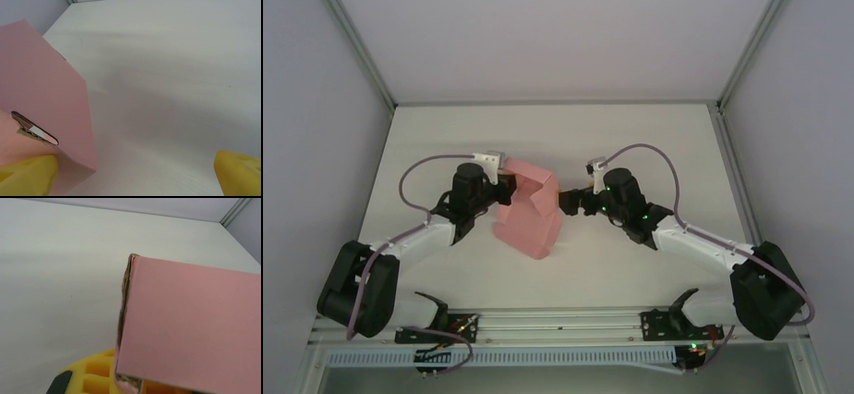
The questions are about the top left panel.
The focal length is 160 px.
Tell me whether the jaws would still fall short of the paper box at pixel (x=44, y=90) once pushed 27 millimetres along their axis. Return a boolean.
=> true
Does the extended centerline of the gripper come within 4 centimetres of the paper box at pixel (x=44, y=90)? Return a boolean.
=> false
